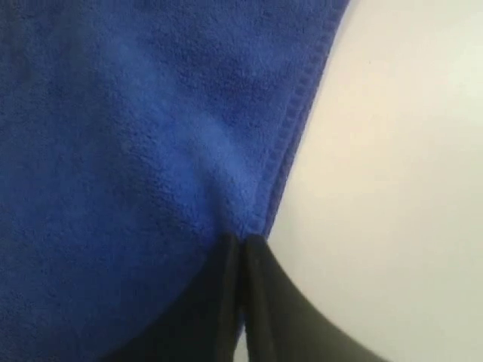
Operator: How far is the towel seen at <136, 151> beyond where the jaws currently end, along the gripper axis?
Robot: 0.034 meters
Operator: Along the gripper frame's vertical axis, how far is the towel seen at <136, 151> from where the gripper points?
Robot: up 0.028 meters
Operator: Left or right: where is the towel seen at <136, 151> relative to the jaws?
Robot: left
